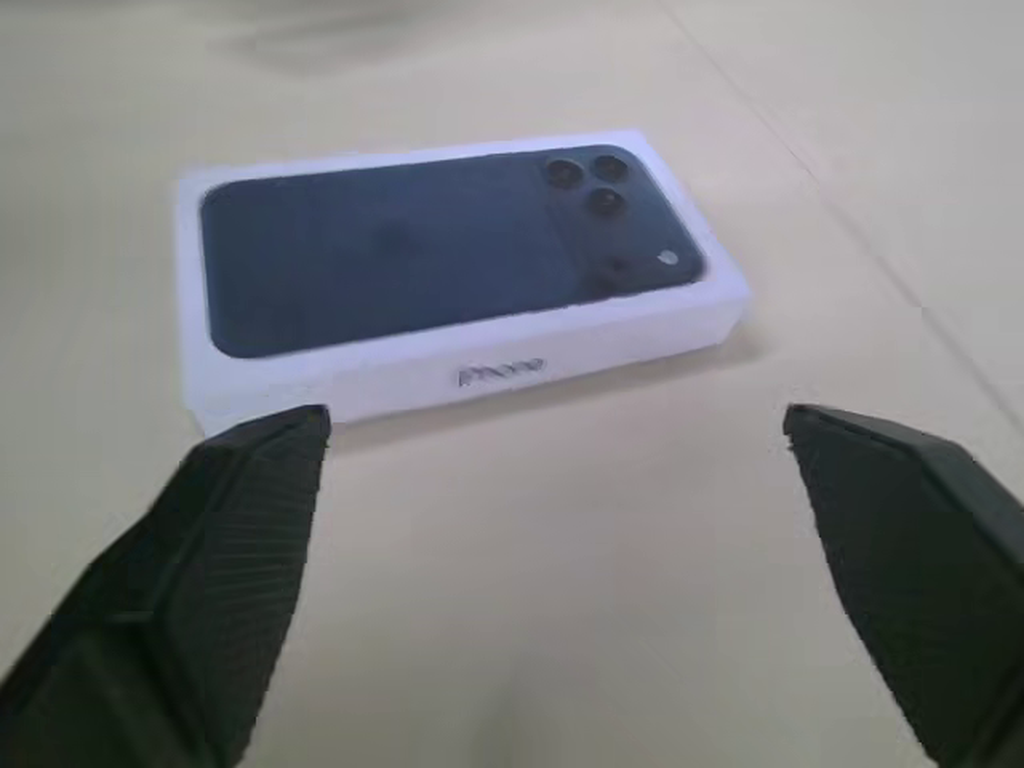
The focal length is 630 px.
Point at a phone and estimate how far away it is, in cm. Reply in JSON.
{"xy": [322, 260], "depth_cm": 19.1}
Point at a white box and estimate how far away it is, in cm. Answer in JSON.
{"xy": [453, 364], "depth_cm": 18.5}
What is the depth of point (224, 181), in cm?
20.4
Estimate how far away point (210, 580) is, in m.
0.062
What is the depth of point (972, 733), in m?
0.063
